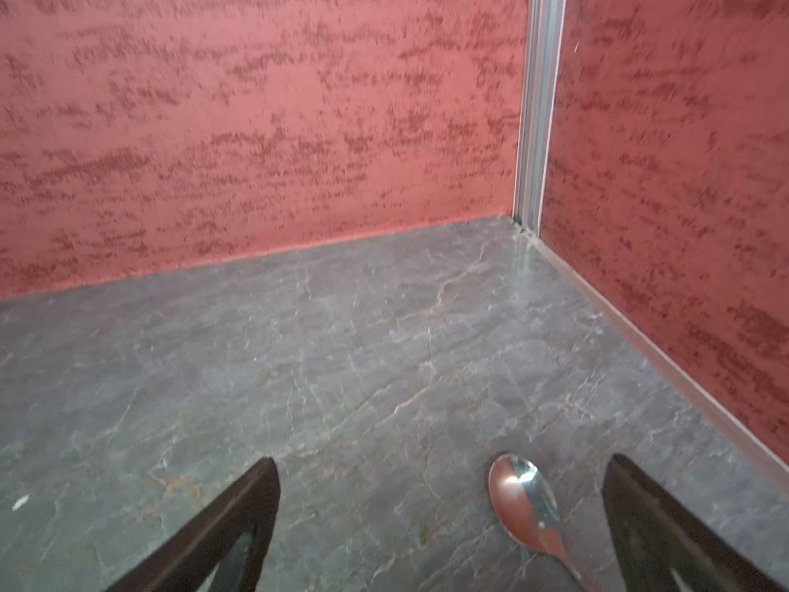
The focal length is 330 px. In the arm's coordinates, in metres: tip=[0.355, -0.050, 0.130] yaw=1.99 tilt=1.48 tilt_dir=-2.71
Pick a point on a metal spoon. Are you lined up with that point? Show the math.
Metal spoon: at (519, 497)
Where the gripper would land if lowered straight down: below the image
Error right in the image ≈ 0.040 m
Error up in the image ≈ 0.045 m
Image right, in the arm's axes = (cos(yaw), sin(yaw)) = (cos(1.99), sin(1.99)) = (-0.407, 0.913)
Image up, in the arm's axes = (-sin(yaw), cos(yaw)) = (-0.913, -0.407)
Move = error right × image right + error up × image up = 0.040 × (-0.407, 0.913) + 0.045 × (-0.913, -0.407) = (-0.057, 0.018) m
New position = tip + move = (0.355, -0.050) + (-0.057, 0.018) = (0.298, -0.032) m
Length of the move = √((-0.057)² + 0.018²) = 0.060 m
Lined up (within 0.02 m)? 0.060 ≥ 0.02, so no
